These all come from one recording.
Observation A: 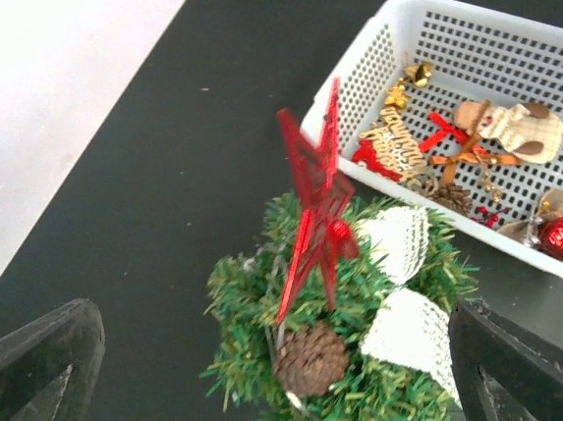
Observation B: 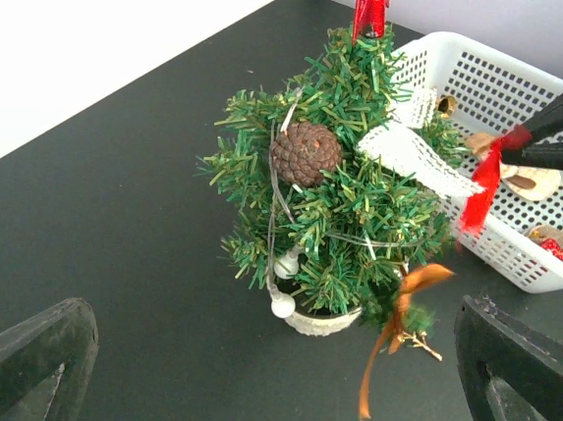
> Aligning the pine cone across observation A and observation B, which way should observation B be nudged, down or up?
down
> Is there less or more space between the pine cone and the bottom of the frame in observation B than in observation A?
more
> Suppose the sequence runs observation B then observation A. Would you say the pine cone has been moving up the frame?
no
